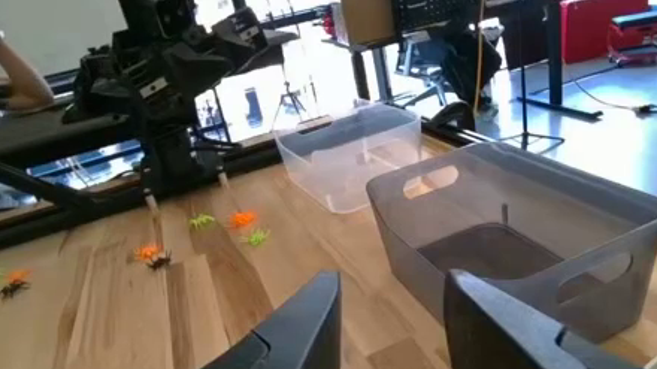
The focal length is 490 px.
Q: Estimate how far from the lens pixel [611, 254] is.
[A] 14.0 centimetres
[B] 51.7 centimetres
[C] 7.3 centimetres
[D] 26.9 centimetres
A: [D]
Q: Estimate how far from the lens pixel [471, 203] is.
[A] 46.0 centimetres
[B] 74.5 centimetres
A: [A]
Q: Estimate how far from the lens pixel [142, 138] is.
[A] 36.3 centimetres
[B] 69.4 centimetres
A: [B]
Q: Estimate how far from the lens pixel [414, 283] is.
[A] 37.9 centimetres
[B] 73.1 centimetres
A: [A]
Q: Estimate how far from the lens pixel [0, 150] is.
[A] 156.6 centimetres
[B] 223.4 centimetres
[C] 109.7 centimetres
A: [C]
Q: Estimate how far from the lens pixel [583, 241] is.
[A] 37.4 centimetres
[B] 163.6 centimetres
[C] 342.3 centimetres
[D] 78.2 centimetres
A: [A]
